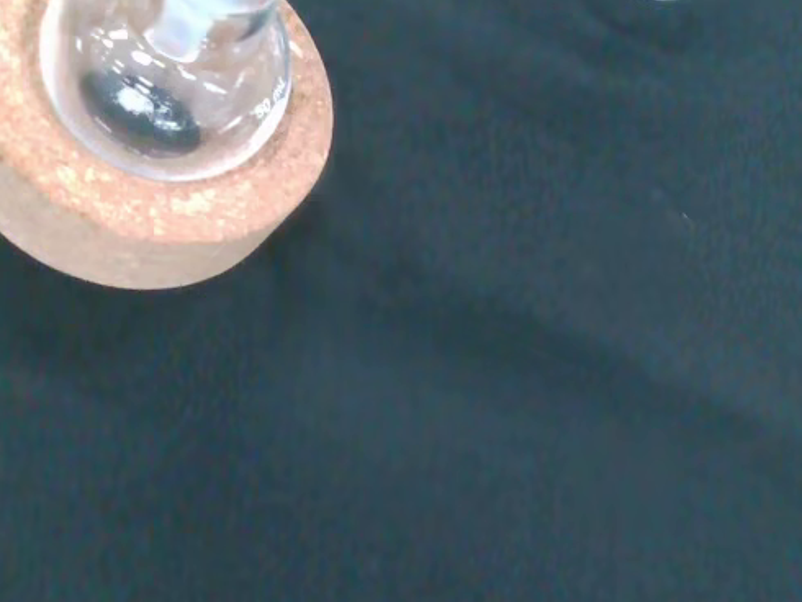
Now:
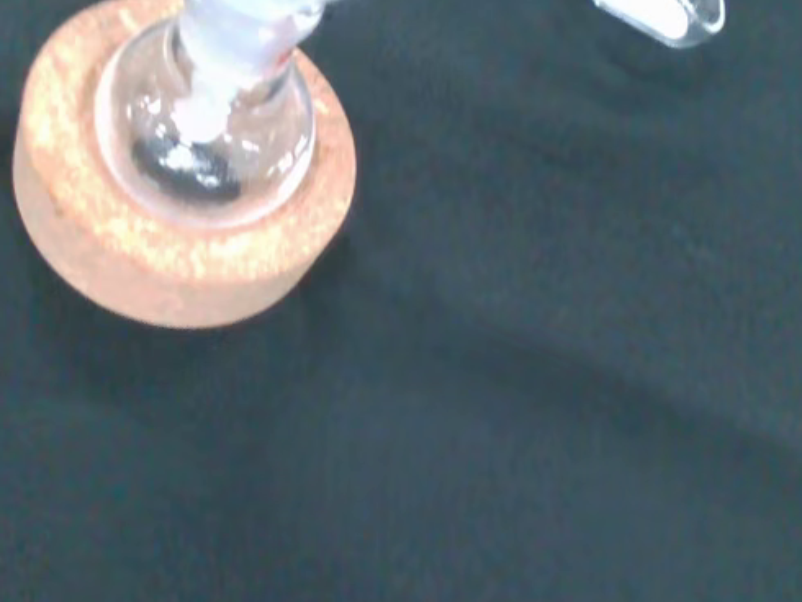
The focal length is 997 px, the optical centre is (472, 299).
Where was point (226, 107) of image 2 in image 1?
[193, 43]
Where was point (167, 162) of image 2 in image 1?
[122, 104]
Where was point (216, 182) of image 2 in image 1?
[176, 129]
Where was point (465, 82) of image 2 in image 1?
[441, 28]
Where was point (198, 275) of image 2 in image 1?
[158, 233]
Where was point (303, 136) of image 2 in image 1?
[281, 80]
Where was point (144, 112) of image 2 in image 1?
[99, 44]
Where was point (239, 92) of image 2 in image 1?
[214, 25]
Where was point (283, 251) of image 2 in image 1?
[254, 208]
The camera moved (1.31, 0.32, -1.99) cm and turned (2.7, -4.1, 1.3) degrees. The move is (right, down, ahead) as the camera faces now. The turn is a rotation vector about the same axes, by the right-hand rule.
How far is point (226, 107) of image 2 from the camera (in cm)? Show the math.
Same point in image 1: (193, 43)
Lens distortion: small
Without the rotation = (193, 43) rotated by (-2.7, 4.1, -1.3) degrees = (266, 102)
Disparity in x = 266 - 226 = 40 px
Pixels from centre = 266 - 472 = -206 px
Depth = (focal length * move right - pixels from centre * move ahead) / disparity = (997 * 1.31 - (-206) * (-1.99)) / 40 = (1306.07 - 409.94) / 40 = 896.13 / 40 = 22.4 cm
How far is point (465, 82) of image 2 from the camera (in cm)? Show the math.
Same point in image 1: (441, 28)
Lens distortion: small
Without the rotation = (441, 28) rotated by (-2.7, 4.1, -1.3) degrees = (507, 78)
Disparity in x = 507 - 465 = 42 px
Pixels from centre = 507 - 472 = 35 px
Depth = (focal length * move right - pixels from centre * move ahead) / disparity = (997 * 1.31 - 35 * (-1.99)) / 42 = (1306.07 - (-69.65)) / 42 = 1375.72 / 42 = 32.8 cm
